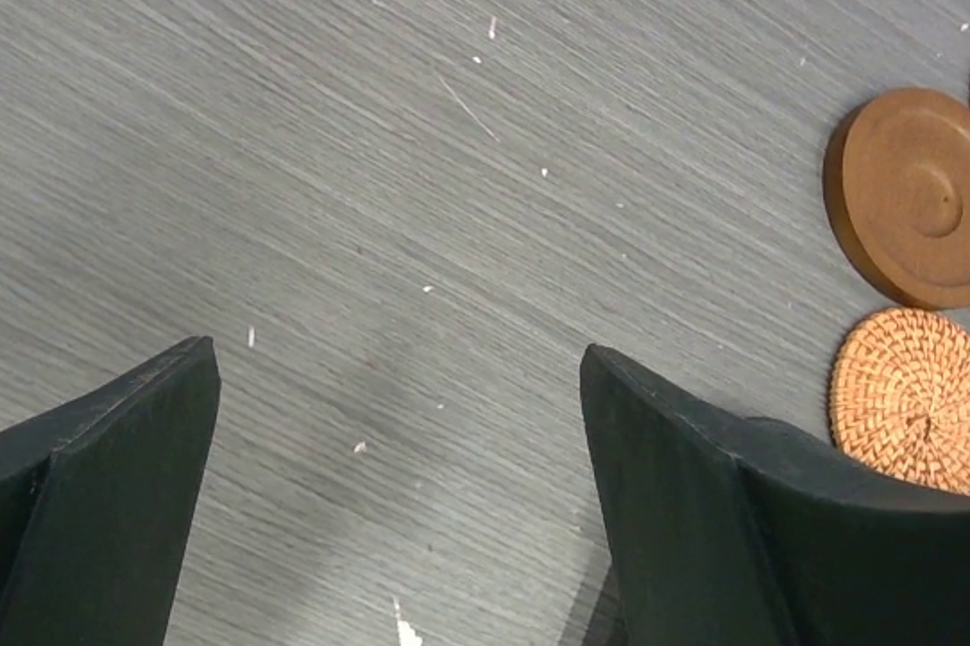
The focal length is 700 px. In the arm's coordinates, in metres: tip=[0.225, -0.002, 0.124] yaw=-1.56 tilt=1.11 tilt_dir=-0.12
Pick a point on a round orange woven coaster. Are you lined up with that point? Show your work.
Round orange woven coaster: pixel (906, 371)
Where the gripper would land if lowered vertically: (322, 384)
Error right in the image ≈ 0.264 m
Error up in the image ≈ 0.011 m
Image right, in the arm's axes = (cos(yaw), sin(yaw)) = (cos(-1.56), sin(-1.56)) = (0.011, -1.000)
Image up, in the arm's axes = (-sin(yaw), cos(yaw)) = (1.000, 0.011)
Move = error right × image right + error up × image up = 0.264 × (0.011, -1.000) + 0.011 × (1.000, 0.011) = (0.014, -0.264) m
New position = tip + move = (0.225, -0.002) + (0.014, -0.264) = (0.239, -0.266) m
Length of the move = √(0.014² + (-0.264)²) = 0.264 m
Lined up (within 0.02 m)? 0.264 ≥ 0.02, so no
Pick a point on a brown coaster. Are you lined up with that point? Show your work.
Brown coaster: pixel (902, 158)
Where the gripper would land if lowered vertically: (322, 384)
Error right in the image ≈ 0.274 m
Error up in the image ≈ 0.113 m
Image right, in the arm's axes = (cos(yaw), sin(yaw)) = (cos(-1.56), sin(-1.56)) = (0.011, -1.000)
Image up, in the arm's axes = (-sin(yaw), cos(yaw)) = (1.000, 0.011)
Move = error right × image right + error up × image up = 0.274 × (0.011, -1.000) + 0.113 × (1.000, 0.011) = (0.116, -0.273) m
New position = tip + move = (0.225, -0.002) + (0.116, -0.273) = (0.341, -0.275) m
Length of the move = √(0.116² + (-0.273)²) = 0.297 m
Lined up (within 0.02 m)? 0.297 ≥ 0.02, so no
